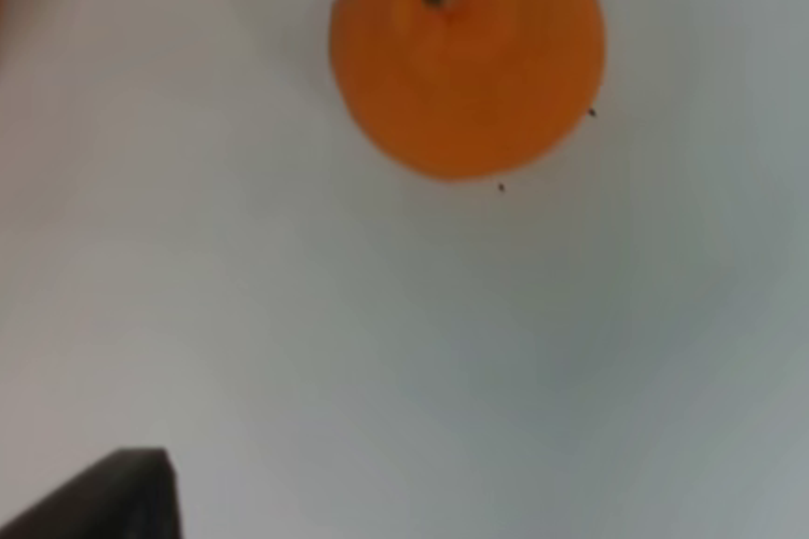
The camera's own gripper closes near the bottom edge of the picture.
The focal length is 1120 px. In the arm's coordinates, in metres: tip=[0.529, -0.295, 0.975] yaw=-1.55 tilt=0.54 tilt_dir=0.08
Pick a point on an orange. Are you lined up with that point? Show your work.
Orange: pixel (465, 19)
Where the gripper would land: (609, 450)
Gap right in the picture ≈ -0.039 m
Gap up in the picture ≈ 0.120 m
Picture right, in the arm's axes = (cos(yaw), sin(yaw)) = (cos(-1.55), sin(-1.55)) = (0.021, -1.000)
Picture up, in the arm's axes = (-sin(yaw), cos(yaw)) = (1.000, 0.021)
Move = gap right × picture right + gap up × picture up = -0.039 × (0.021, -1.000) + 0.120 × (1.000, 0.021) = (0.119, 0.042) m
New position = tip + move = (0.529, -0.295) + (0.119, 0.042) = (0.648, -0.253) m
Length of the move = √(0.119² + 0.042²) = 0.126 m
Lined up (within 0.02 m)? 0.126 ≥ 0.02, so no
